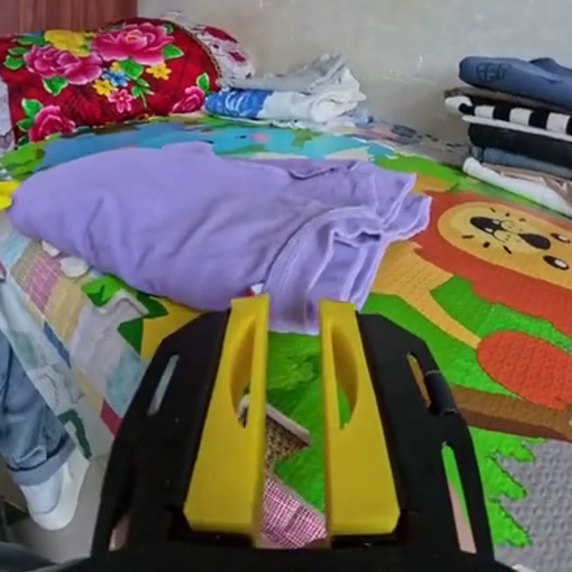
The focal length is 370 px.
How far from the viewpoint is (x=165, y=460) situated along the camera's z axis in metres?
0.067

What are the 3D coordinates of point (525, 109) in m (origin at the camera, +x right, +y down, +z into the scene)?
(0.521, -0.394, 0.657)

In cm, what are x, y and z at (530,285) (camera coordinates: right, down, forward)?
(28.6, -0.4, 37.6)

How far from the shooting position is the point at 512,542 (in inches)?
5.96

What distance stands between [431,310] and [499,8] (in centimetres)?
120.7

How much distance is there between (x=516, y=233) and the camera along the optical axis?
0.515m

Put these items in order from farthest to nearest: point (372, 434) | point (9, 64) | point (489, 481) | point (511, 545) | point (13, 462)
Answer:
point (9, 64) → point (13, 462) → point (489, 481) → point (511, 545) → point (372, 434)

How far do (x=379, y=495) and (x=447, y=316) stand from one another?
0.964 feet

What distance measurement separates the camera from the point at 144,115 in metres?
1.199

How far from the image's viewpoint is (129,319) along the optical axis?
32.6 centimetres

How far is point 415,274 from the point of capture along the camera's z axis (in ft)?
1.265

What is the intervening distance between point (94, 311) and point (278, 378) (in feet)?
0.733

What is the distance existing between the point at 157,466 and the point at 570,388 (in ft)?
1.040

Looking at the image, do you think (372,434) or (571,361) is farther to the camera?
(571,361)

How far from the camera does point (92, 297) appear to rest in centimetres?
36.0

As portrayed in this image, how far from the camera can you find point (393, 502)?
0.059m

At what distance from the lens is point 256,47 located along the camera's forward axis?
152.4 cm

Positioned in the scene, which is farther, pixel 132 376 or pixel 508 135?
pixel 508 135

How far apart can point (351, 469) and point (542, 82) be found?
894 millimetres

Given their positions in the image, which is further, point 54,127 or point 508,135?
point 54,127

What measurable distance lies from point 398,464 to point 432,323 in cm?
27.2

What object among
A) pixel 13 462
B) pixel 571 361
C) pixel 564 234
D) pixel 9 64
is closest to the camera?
pixel 571 361

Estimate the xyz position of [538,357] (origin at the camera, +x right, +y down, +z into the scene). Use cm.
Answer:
(22.1, 5.9, 27.3)
